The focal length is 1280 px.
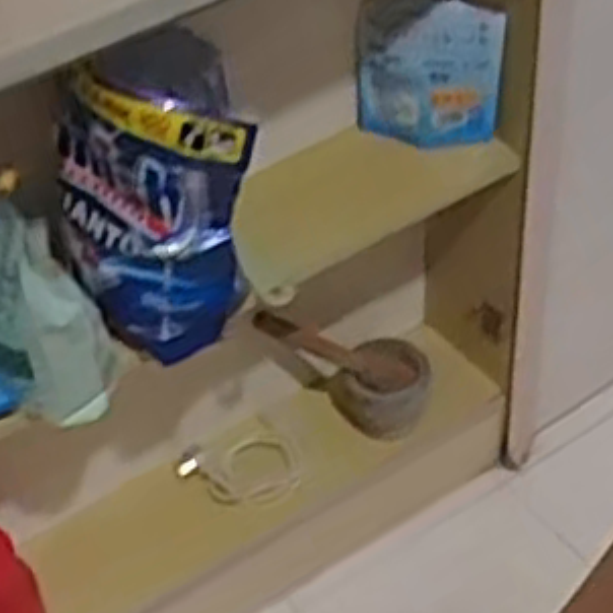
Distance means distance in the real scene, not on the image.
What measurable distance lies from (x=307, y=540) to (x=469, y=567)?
0.20 meters

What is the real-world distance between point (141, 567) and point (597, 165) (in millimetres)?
629

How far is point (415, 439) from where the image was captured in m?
1.44

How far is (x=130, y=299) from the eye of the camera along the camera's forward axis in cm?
103.9

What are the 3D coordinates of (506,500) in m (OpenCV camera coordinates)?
(0.231, 0.225, 1.507)

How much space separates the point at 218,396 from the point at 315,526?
17.8 centimetres

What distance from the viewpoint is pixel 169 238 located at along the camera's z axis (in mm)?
981

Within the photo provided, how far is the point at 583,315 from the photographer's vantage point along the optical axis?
1.49 metres

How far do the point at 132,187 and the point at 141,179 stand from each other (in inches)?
0.49

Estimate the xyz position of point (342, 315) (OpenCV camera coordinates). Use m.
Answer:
(0.039, 0.010, 1.437)

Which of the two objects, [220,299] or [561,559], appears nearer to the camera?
[220,299]

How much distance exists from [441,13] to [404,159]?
14.1 centimetres

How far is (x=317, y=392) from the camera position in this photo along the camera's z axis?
1467 mm

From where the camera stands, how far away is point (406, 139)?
1.25 metres

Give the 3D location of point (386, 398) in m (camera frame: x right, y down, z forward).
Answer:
(0.086, 0.099, 1.390)

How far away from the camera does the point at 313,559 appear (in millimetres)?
1429

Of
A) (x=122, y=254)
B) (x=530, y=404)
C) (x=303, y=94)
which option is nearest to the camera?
(x=122, y=254)

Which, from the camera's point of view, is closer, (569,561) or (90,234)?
(90,234)

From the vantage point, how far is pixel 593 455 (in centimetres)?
154.8

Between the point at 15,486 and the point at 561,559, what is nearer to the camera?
the point at 15,486

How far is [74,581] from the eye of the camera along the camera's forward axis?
1.31 metres

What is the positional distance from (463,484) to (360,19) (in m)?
0.59

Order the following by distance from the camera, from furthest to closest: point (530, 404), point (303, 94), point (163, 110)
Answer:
point (530, 404) > point (303, 94) > point (163, 110)
